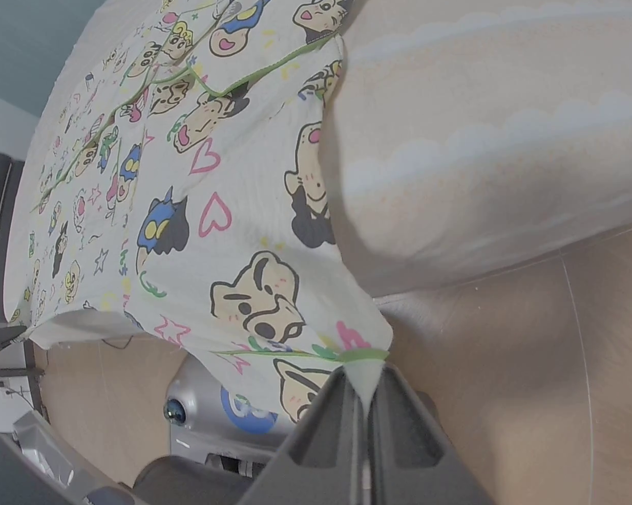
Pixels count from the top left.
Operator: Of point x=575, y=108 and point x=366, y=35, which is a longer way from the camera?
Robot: point x=366, y=35
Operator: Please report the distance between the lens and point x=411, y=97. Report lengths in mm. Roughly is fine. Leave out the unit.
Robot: 115
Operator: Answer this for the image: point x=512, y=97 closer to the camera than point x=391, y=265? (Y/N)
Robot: Y
